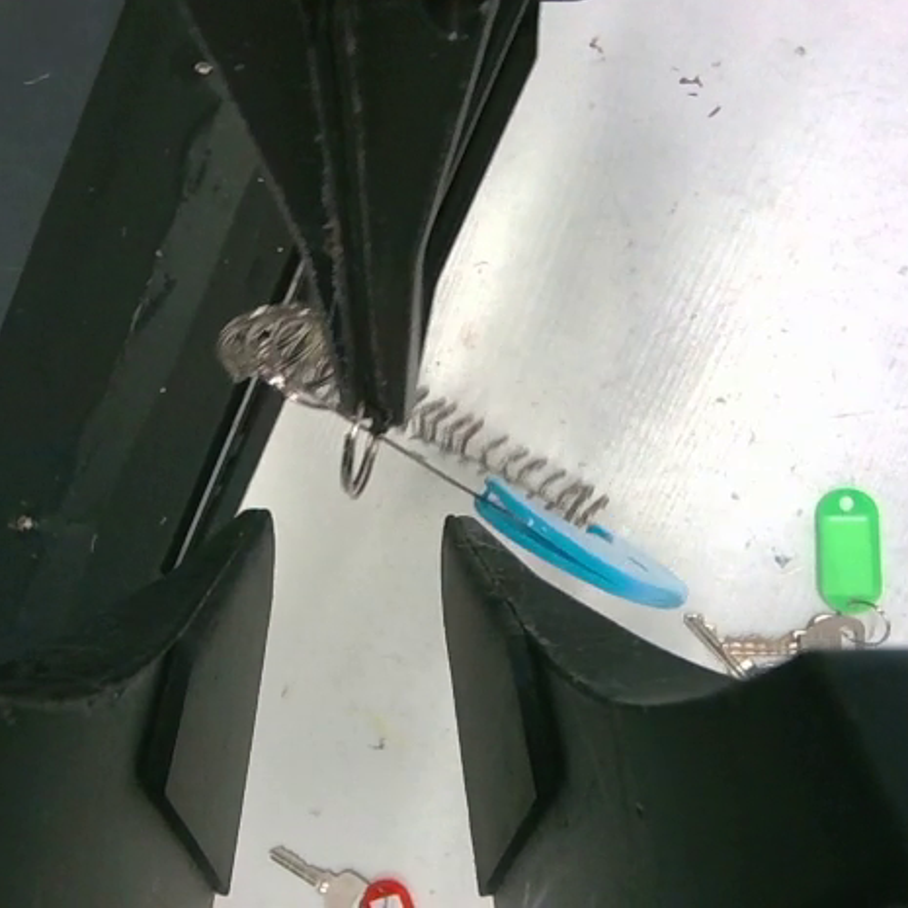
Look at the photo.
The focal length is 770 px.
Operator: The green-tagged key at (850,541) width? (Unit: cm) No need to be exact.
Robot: 2 centimeters.
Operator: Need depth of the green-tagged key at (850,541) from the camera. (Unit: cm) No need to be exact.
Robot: 30 centimeters.
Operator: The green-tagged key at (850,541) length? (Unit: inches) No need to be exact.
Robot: 2 inches.
